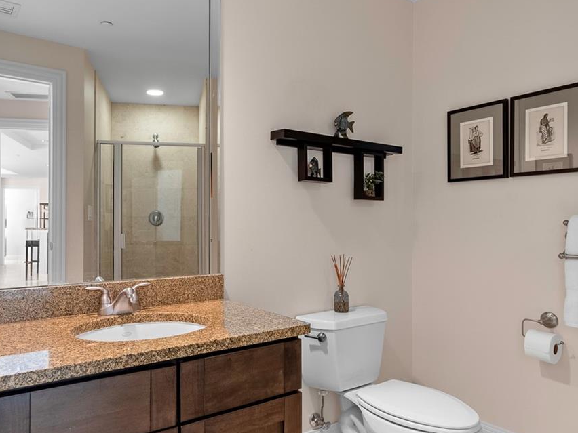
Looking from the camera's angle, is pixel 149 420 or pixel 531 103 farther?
pixel 531 103

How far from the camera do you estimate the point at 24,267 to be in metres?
1.48

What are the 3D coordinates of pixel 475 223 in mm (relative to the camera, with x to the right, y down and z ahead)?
(980, 37, 2533)

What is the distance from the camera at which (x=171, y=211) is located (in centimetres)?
187

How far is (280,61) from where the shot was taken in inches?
87.0

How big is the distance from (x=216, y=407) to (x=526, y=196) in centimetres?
185

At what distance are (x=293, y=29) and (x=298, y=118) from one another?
0.43m

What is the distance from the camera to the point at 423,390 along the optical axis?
6.75 feet

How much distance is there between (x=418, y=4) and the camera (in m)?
2.83

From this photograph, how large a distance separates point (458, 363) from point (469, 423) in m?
0.86

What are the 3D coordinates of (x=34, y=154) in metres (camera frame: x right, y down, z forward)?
(-0.86, -0.21, 1.49)

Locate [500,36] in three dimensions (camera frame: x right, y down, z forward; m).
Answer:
(1.06, -0.92, 2.45)

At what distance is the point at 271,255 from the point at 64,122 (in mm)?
1056

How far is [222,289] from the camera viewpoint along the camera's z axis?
198cm

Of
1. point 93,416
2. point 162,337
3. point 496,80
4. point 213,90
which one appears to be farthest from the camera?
point 496,80

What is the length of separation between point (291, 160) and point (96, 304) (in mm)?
1116

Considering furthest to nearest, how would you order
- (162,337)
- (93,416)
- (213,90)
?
(213,90)
(162,337)
(93,416)

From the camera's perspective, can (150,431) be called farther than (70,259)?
No

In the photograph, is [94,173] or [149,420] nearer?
[149,420]

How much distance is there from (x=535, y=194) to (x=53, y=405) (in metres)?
2.22

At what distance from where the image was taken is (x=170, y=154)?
1882 mm

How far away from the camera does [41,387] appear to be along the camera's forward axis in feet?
3.21

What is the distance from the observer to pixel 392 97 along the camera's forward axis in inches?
108
